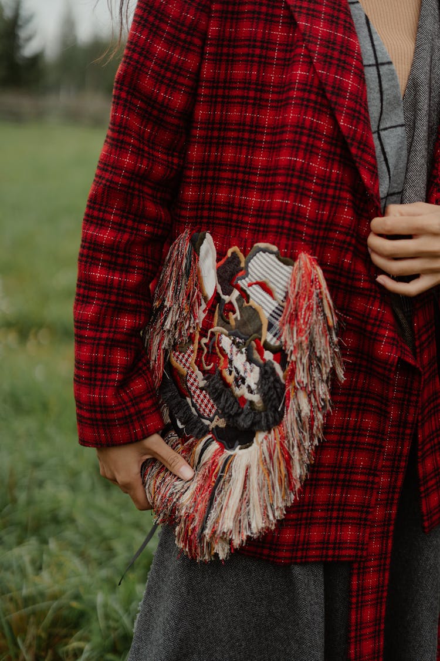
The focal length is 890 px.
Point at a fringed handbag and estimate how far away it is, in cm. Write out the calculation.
Location: (237, 388)
Edge pixels: (222, 557), (256, 245)
Apparent span = sqrt((256 - 222)^2 + (557 - 245)^2) = 314 px
Real span: about 32.0 cm
Distance = focal length * real span / apparent span = 890 * 32.0 / 314 = 90.7 cm
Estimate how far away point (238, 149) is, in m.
0.909
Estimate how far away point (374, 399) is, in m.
0.945
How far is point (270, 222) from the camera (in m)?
0.890
